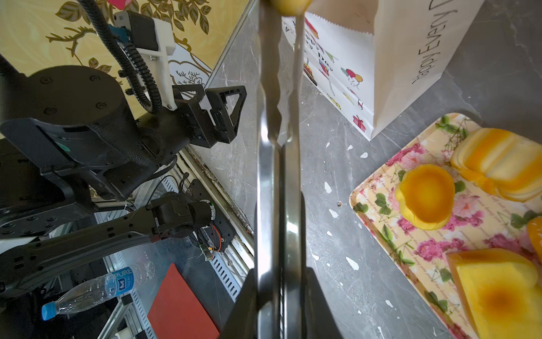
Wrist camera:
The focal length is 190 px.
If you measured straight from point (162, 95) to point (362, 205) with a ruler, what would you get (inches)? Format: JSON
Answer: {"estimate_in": 13.7}
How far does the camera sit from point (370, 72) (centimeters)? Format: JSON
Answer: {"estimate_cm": 16.8}
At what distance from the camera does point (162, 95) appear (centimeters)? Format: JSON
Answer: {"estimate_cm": 22.6}
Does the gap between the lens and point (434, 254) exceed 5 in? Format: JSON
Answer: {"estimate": true}
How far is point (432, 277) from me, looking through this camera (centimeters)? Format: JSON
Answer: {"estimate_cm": 29.8}
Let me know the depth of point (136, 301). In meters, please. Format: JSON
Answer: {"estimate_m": 0.658}
